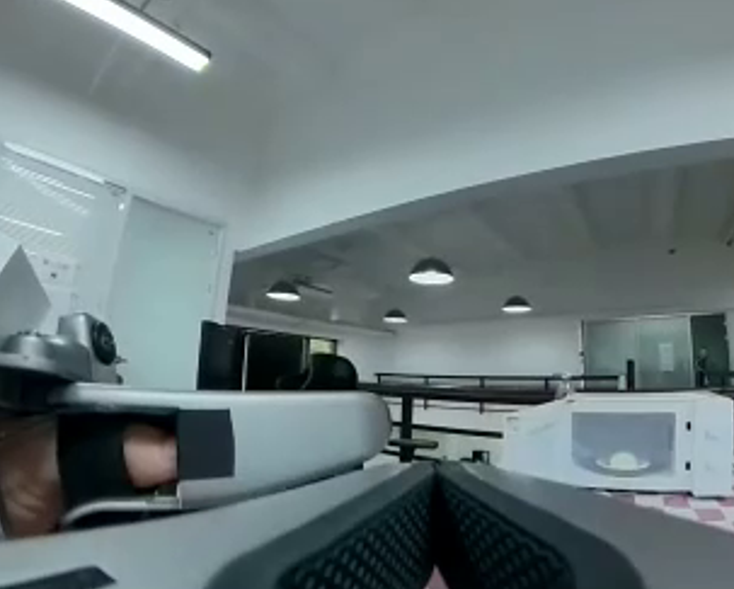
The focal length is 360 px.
Question: Say which is nearer to the lens: the microwave near (623,442) or the point at (420,267).
Answer: the microwave near (623,442)

Question: Of the point at (148,309) and the point at (226,151), is the latter farther from the camera?
Answer: yes

Question: Compute the depth of the point at (161,260) in camera coordinates. Use feet. No need to be exact. Write numbers in words.
Answer: ten feet

